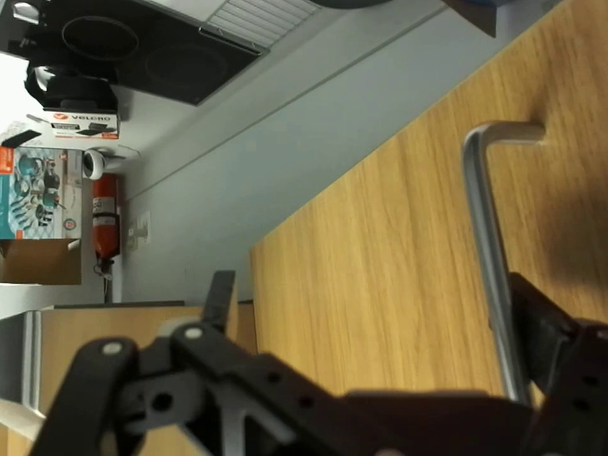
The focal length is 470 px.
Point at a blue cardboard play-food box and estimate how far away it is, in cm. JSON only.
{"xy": [39, 172], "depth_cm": 143.2}
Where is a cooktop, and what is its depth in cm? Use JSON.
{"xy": [132, 44], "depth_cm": 96.4}
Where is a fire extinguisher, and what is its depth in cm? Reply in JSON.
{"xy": [104, 225], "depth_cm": 168.5}
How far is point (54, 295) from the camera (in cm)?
160.3
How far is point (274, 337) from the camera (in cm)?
49.1
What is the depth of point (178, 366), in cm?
11.2
